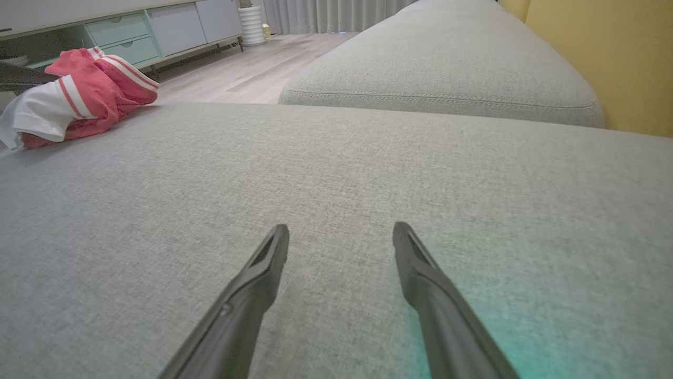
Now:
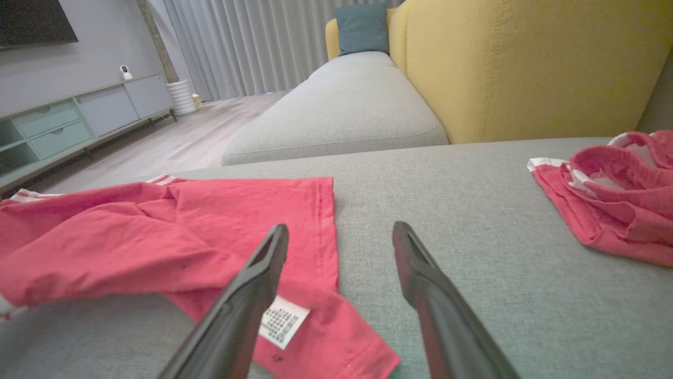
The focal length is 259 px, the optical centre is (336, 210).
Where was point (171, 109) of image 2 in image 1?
[239, 37]
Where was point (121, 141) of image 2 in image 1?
[187, 64]
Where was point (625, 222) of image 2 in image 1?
out of view
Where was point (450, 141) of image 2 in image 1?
[608, 125]
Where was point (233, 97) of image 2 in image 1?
[303, 33]
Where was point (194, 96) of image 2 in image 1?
[264, 26]
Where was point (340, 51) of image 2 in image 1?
out of view
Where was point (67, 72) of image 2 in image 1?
out of view
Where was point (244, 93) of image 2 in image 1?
[315, 30]
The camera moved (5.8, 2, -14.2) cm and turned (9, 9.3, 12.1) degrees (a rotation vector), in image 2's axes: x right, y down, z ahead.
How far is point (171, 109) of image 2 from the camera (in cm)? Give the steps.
Match in image 1: (239, 37)
Lens distortion: small
Without the rotation = (239, 37) rotated by (-9, -9.3, -12.1) degrees = (167, 106)
Parallax in x = 167 − 171 = -4 px, too small to triangulate
Depth by eye ≈ 285.3 cm
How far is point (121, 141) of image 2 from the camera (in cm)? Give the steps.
Match in image 1: (187, 64)
Lens distortion: small
Without the rotation = (187, 64) rotated by (-9, -9.3, -12.1) degrees = (112, 139)
Parallax in x = 112 − 121 = -9 px, too small to triangulate
Depth by eye ≈ 248.6 cm
